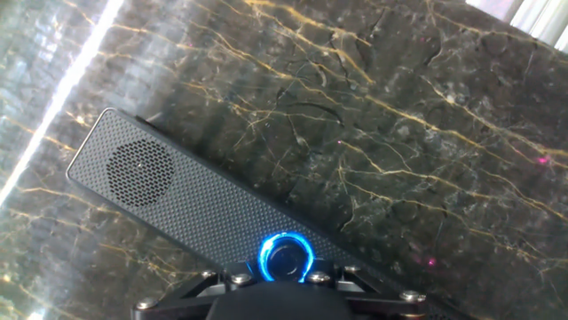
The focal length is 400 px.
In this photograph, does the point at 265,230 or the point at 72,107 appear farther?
the point at 72,107

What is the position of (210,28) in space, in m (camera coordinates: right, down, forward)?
(-0.061, -0.102, 0.321)

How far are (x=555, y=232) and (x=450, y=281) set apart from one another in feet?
0.297

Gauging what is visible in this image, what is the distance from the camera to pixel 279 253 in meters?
0.258

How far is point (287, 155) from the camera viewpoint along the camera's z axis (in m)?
0.324

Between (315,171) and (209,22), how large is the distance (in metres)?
0.146

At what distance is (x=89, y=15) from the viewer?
324mm

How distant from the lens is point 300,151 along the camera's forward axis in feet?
1.062

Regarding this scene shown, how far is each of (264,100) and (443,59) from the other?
0.472 ft

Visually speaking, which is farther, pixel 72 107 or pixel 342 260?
pixel 72 107

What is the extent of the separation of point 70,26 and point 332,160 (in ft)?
0.779

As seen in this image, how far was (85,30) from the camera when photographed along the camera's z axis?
0.325 metres

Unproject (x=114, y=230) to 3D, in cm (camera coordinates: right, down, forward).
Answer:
(-14.3, 6.1, 33.3)

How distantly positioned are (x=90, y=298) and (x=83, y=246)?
44 mm

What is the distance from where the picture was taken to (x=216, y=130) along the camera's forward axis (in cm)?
32.5

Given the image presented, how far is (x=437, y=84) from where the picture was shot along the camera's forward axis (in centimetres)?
31.6

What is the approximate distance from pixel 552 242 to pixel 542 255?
1.3cm

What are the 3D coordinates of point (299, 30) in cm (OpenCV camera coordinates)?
(1.0, -10.0, 31.9)

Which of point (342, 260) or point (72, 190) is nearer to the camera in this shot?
point (342, 260)

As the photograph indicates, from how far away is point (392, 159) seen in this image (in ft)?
1.052

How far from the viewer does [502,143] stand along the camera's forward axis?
0.317m
